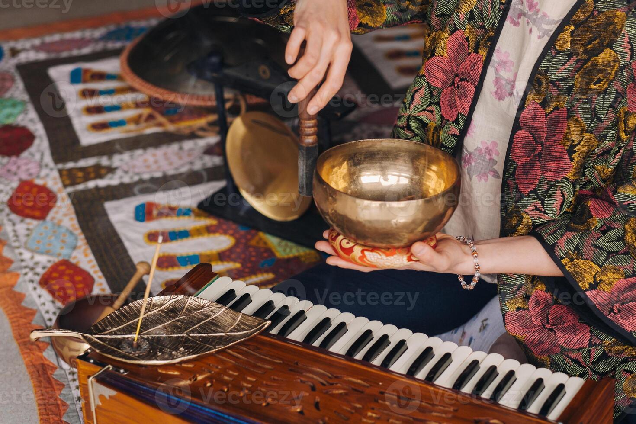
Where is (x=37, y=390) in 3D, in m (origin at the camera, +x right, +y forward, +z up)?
(-0.74, 1.76, -0.47)

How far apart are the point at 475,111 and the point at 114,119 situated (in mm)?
2255

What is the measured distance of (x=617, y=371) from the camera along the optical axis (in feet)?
4.02

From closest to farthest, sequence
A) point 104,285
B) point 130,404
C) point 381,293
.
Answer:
1. point 130,404
2. point 381,293
3. point 104,285

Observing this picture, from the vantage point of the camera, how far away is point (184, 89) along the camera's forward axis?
3.13 m

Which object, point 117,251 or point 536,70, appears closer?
point 536,70

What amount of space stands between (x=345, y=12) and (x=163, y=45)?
231 centimetres

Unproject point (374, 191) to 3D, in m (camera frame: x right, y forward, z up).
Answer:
(0.10, 1.22, 0.04)

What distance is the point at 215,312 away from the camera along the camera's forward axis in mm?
1164

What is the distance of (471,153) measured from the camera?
1396 mm

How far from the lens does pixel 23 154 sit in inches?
114

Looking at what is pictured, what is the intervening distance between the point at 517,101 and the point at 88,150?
7.13ft

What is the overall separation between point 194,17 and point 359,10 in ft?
6.41

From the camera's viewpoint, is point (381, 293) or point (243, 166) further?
point (243, 166)

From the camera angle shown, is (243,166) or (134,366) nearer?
(134,366)

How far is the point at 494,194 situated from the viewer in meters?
1.40

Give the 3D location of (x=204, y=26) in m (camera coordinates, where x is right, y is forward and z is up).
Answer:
(-0.54, 3.21, 0.89)

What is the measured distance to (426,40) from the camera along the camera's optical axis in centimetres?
150

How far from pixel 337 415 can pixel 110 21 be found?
3.77m

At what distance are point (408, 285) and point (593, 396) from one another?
0.53m

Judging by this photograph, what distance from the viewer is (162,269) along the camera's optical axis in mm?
2260

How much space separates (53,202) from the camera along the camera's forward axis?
260cm

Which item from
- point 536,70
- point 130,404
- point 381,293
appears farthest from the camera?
point 381,293
